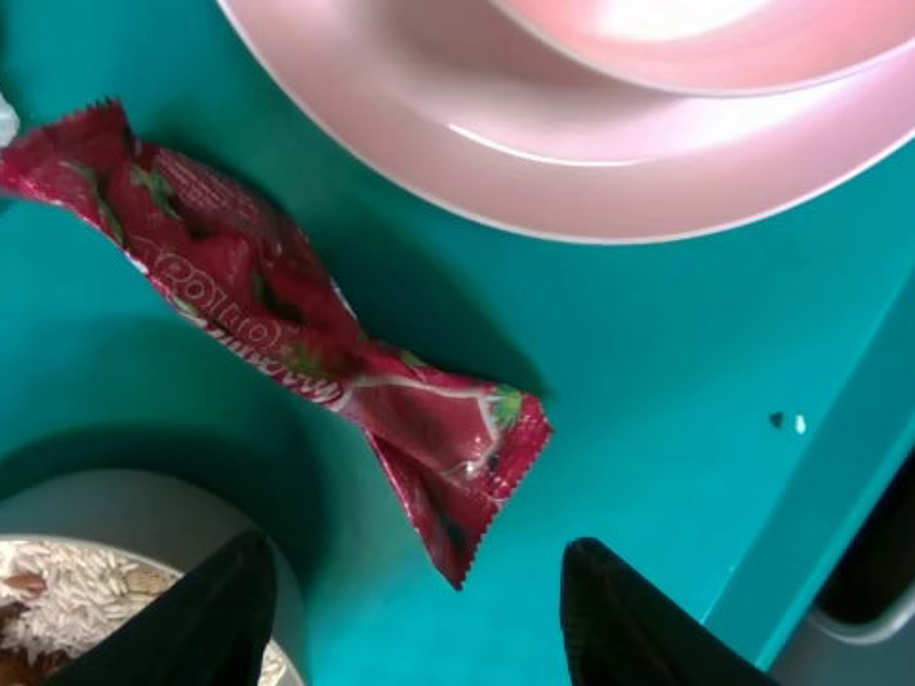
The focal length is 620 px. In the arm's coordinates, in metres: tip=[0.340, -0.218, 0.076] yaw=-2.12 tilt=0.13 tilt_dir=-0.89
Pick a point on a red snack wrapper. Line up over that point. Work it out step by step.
Red snack wrapper: at (454, 427)
Going straight down, the gripper lands at: (408, 425)
Error right in the picture ≈ 0.012 m
Error up in the picture ≈ -0.006 m
Picture right, in the arm's axes = (cos(yaw), sin(yaw)) = (cos(-2.12), sin(-2.12)) = (-0.522, -0.853)
Picture up, in the arm's axes = (-sin(yaw), cos(yaw)) = (0.853, -0.522)
Move = error right × picture right + error up × picture up = 0.012 × (-0.522, -0.853) + (-0.006) × (0.853, -0.522) = (-0.011, -0.007) m
New position = tip + move = (0.340, -0.218) + (-0.011, -0.007) = (0.329, -0.225) m
Distance to move = √((-0.011)² + (-0.007)²) = 0.013 m
Lined up before moving (within 0.02 m)? 0.013 < 0.02, so yes
